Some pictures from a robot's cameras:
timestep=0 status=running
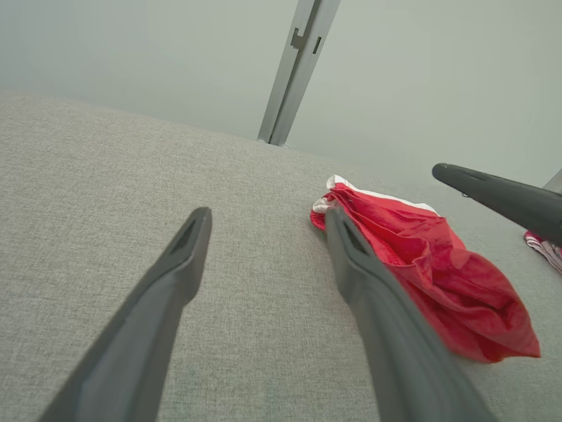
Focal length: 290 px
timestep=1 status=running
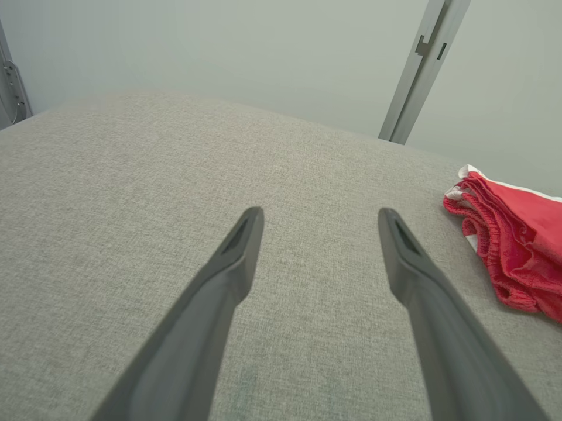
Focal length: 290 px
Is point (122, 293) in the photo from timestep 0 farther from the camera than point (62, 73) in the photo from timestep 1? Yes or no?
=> No.
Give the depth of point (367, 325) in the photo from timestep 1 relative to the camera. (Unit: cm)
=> 18.4 cm.
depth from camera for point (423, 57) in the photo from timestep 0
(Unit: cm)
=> 66.3 cm.
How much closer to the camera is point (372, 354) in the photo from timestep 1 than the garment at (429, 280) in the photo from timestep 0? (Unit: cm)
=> 4.5 cm.
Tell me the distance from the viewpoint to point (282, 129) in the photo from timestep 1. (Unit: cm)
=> 38.9 cm.
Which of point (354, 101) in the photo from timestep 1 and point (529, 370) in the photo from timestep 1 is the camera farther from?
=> Point (354, 101) in the photo from timestep 1.
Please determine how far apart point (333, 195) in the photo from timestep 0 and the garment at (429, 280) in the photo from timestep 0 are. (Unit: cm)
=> 10.7 cm.
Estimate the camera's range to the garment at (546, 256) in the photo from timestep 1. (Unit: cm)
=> 17.7 cm.
